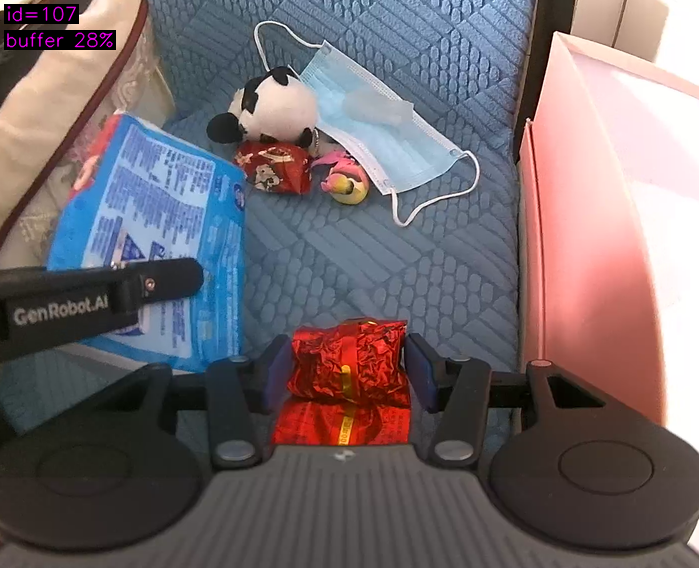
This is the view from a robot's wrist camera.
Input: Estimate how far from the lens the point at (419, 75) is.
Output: 28.4 centimeters
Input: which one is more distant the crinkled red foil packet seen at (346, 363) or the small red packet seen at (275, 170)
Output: The small red packet
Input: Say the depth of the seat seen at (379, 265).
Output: 24.4 centimeters
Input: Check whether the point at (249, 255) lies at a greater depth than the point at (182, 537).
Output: Yes
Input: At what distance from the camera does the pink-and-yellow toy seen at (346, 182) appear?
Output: 25.1 centimeters
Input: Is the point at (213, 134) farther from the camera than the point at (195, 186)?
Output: Yes
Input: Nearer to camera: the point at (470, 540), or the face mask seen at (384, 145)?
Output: The point at (470, 540)
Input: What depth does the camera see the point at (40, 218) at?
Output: 23.4 centimeters
